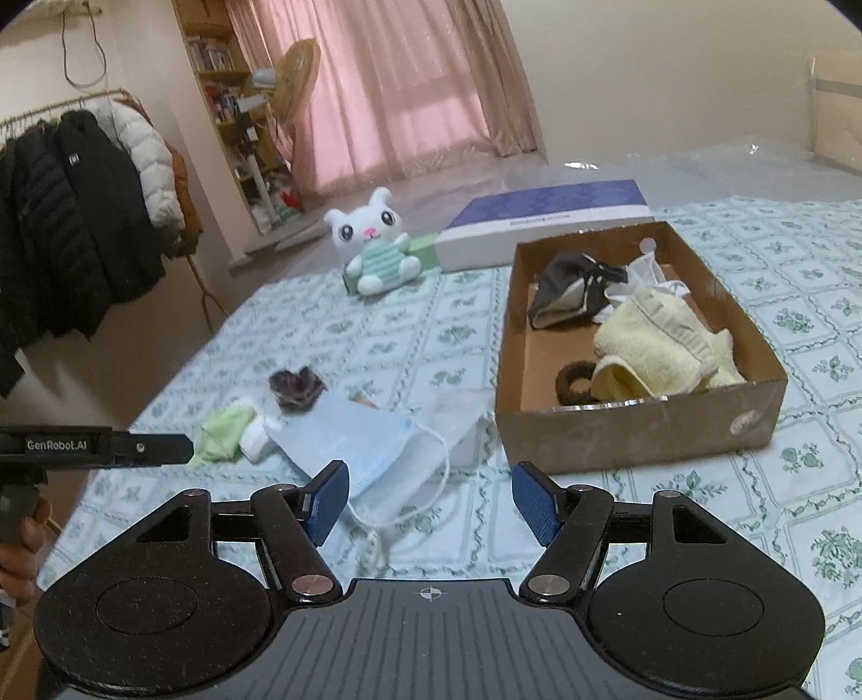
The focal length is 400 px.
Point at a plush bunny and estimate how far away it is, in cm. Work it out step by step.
Position in the image: (369, 237)
Edges: (342, 257), (403, 230)
Size in pixels = √((403 - 342)² + (257 - 230)²) = 67 px
True size ≈ 11.2 cm
Distance from the camera = focal length × true size / size in pixels = 400 × 11.2 / 67 = 66.9 cm
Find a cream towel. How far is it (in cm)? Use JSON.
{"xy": [653, 348], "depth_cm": 27.2}
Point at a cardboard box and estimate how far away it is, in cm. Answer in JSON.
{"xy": [483, 237], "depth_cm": 60.3}
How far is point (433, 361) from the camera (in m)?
0.456
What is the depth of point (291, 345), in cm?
60.8
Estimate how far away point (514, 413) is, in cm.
25.9
